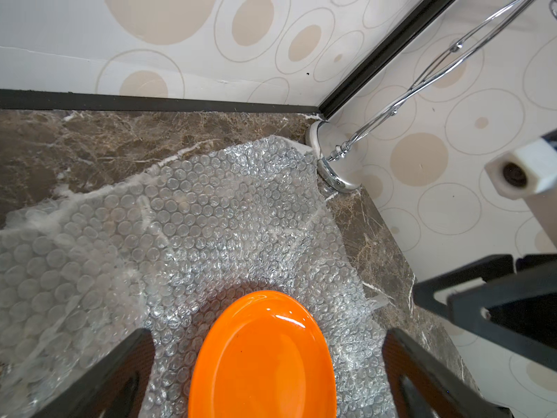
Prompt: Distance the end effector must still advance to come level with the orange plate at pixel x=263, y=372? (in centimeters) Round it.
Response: Looks like 7 cm.

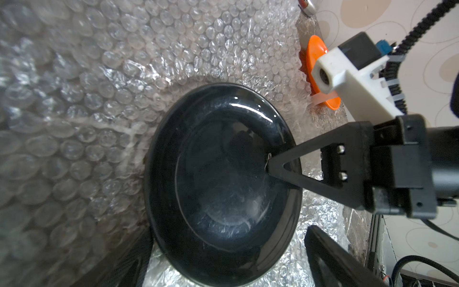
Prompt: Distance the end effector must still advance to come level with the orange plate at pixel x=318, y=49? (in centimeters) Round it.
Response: Looks like 32 cm.

